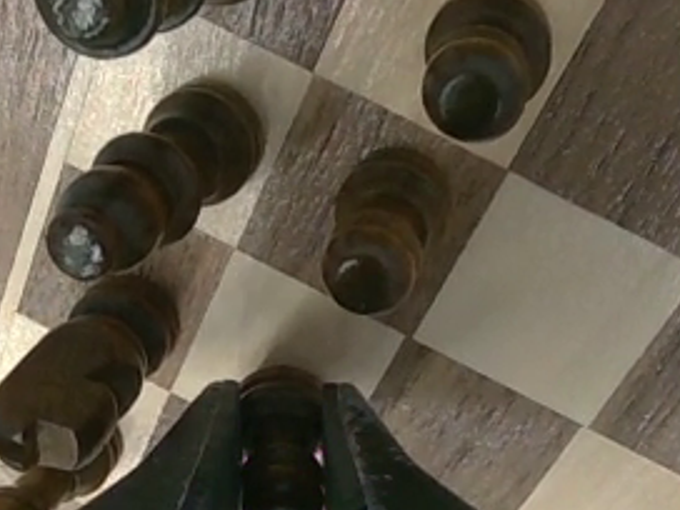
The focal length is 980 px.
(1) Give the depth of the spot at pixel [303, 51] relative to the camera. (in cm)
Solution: 14
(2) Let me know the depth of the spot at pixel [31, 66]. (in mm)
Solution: 145
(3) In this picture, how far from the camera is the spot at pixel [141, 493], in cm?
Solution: 10
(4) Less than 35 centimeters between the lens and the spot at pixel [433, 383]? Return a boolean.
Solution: true
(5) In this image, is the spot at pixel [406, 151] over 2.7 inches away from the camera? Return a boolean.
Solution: true
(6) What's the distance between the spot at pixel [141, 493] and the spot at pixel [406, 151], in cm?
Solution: 6
